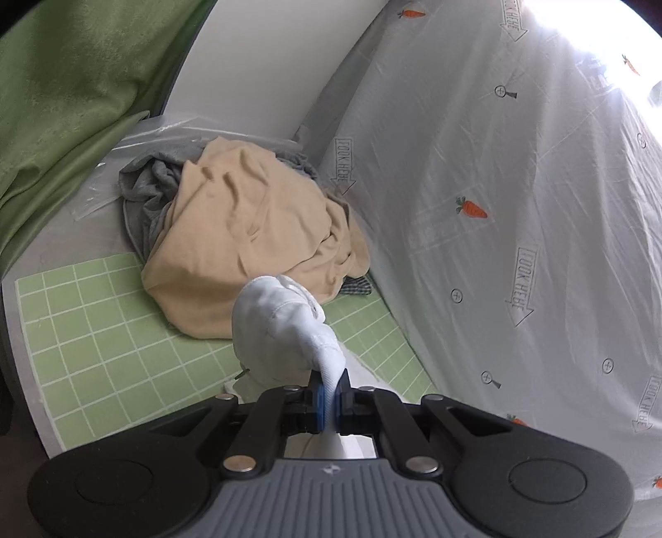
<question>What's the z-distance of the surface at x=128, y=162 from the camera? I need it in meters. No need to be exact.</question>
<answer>Roughly 0.40 m.</answer>
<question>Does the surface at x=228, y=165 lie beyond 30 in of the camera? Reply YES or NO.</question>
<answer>NO</answer>
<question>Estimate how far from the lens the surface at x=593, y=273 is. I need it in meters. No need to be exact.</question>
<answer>Close to 0.41 m.</answer>
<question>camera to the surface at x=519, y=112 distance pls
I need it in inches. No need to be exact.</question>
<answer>The camera is 17 in from the surface at x=519, y=112.</answer>
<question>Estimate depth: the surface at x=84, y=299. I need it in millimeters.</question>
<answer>It's about 285 mm away.</answer>
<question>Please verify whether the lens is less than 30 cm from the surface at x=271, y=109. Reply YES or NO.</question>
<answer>NO</answer>
